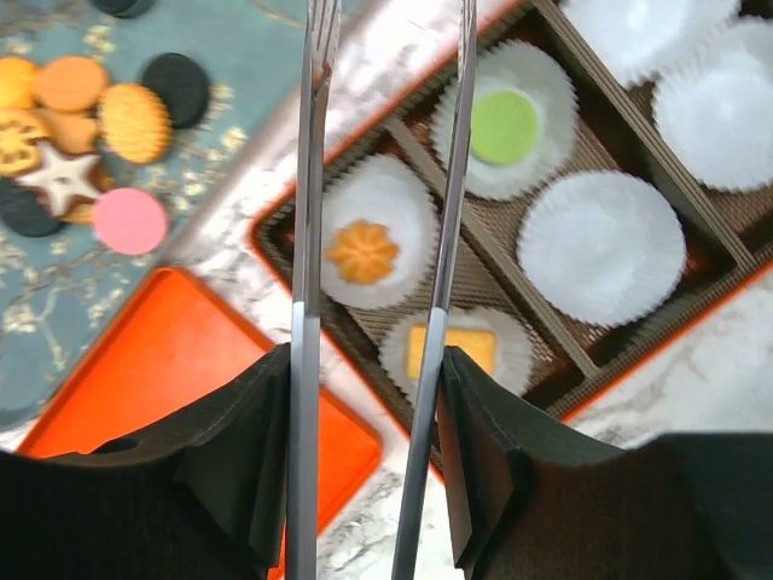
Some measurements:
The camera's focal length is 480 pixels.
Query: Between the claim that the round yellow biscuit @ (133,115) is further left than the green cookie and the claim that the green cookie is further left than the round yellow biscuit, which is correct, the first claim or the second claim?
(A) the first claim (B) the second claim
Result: (A)
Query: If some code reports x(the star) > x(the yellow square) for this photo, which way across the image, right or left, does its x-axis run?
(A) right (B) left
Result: (B)
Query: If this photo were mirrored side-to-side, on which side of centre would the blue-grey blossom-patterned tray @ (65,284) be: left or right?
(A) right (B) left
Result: (A)
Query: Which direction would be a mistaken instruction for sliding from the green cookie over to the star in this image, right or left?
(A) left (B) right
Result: (B)
